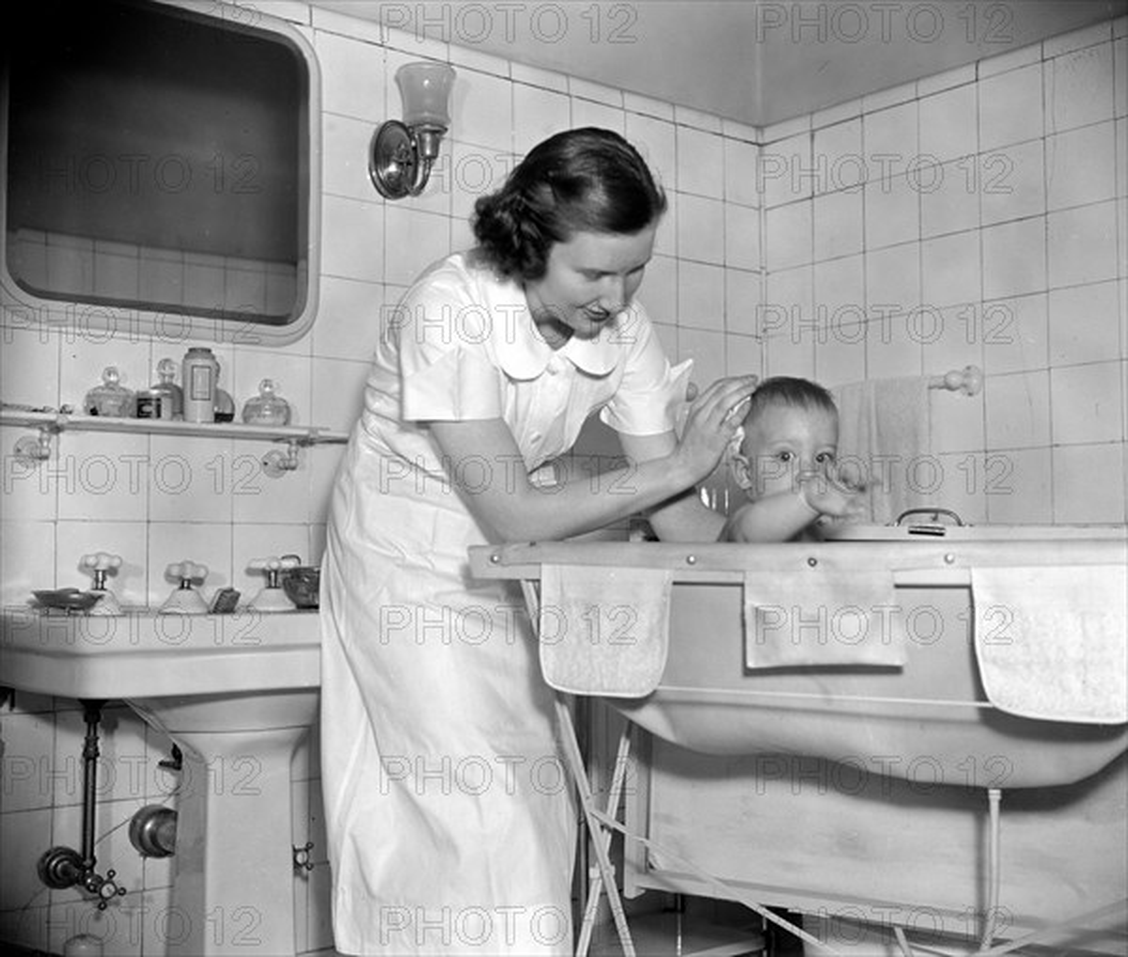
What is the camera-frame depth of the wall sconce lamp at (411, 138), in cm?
265.4
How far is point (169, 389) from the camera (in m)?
2.373
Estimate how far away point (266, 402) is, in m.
2.451
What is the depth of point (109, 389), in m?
2.299
